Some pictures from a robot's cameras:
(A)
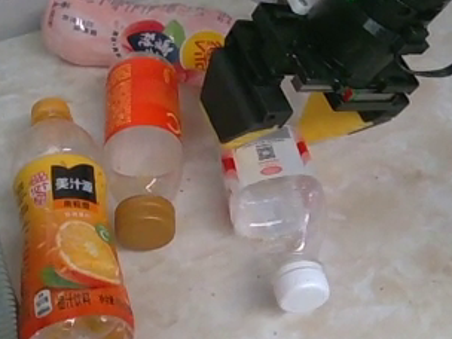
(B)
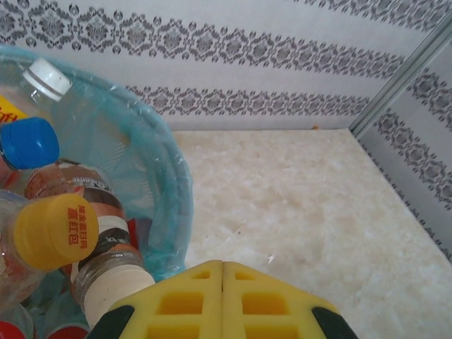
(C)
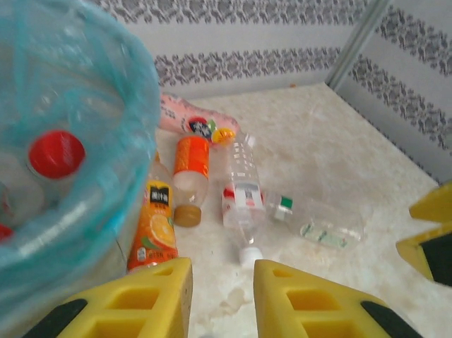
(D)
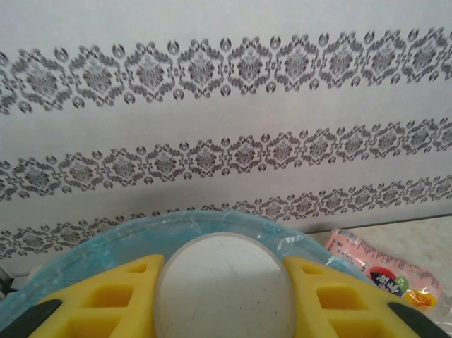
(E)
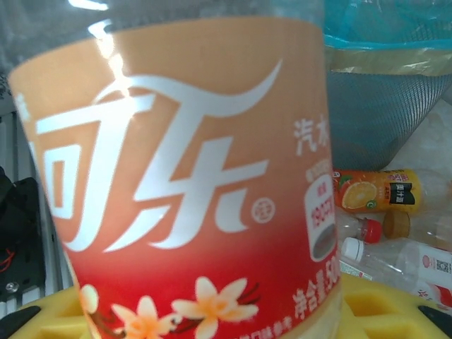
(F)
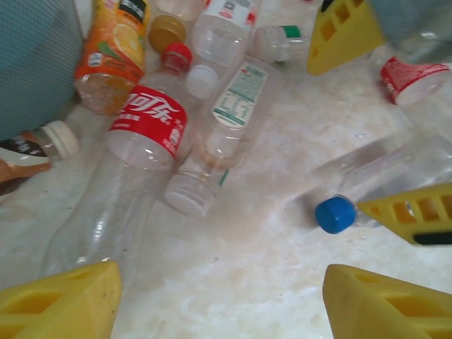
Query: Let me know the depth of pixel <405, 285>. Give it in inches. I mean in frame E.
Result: 12.0
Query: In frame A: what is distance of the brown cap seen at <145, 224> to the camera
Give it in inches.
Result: 14.7
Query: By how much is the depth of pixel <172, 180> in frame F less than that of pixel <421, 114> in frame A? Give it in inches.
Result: 11.4
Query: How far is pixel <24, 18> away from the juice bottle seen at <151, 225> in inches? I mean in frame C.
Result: 9.6
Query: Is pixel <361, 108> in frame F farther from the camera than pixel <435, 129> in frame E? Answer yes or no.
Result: No
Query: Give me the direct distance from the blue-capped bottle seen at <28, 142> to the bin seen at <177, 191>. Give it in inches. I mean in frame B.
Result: 3.7
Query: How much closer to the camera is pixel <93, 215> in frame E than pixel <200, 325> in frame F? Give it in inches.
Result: 7.0
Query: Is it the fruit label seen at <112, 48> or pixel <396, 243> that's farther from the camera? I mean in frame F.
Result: pixel <396, 243>
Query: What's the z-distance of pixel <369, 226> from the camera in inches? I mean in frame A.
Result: 17.0
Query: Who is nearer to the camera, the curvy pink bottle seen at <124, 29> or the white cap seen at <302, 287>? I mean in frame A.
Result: white cap
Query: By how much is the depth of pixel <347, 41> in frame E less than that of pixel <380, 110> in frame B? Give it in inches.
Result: 24.1
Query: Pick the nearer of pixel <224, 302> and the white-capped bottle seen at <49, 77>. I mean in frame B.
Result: pixel <224, 302>
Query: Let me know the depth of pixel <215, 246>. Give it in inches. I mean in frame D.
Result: 3.3
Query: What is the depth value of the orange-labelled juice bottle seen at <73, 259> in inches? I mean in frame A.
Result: 12.7
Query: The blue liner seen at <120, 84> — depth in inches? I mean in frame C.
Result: 8.2
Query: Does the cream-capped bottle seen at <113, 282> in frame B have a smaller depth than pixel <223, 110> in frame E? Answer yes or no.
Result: No
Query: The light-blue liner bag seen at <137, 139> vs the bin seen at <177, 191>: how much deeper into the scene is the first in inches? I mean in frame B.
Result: 1.8
